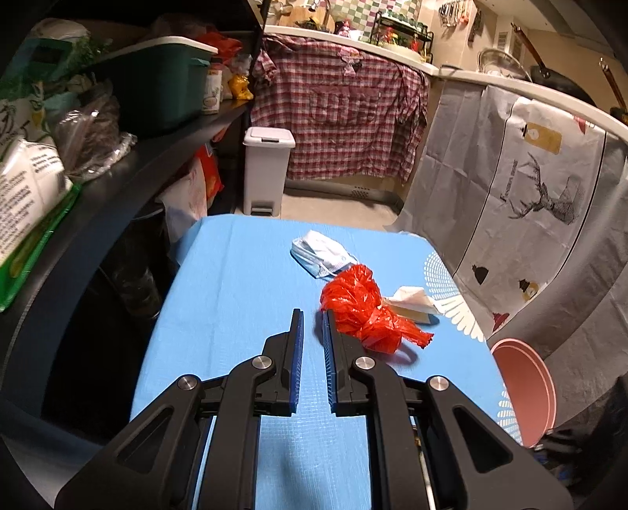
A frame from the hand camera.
<question>Depth estimate for the light blue tablecloth at (243, 283), please. I need it in mm.</question>
<answer>313 mm</answer>
<question>Depth estimate for the small white pedal bin at (268, 169), please. I need it in mm.</question>
<answer>876 mm</answer>
<question>Depth estimate for the pale blue face mask at (320, 253), please. I need it in mm.</question>
<answer>352 mm</answer>
